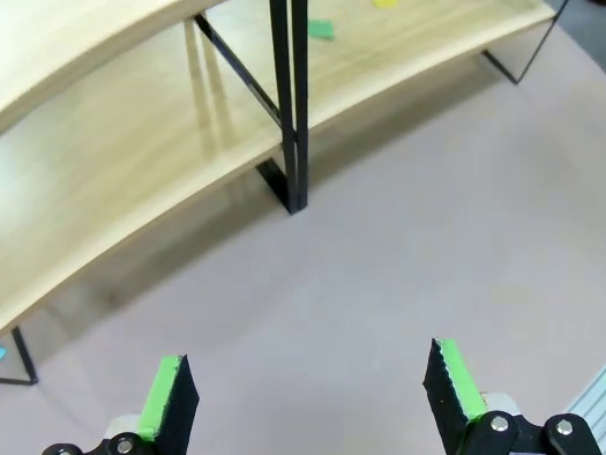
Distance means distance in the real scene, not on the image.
I'd like to know the distance between point (350, 308) and point (517, 225). The distance is about 9.7 in.
More than 30 in between the camera and point (350, 308)? No.
What distance is point (517, 225) from the camera at? About 19.6 in.
Distance, point (20, 396) to point (244, 325)? Looks like 12.7 in.
How much distance separates the camera from point (0, 201)? 13.5 in or so.
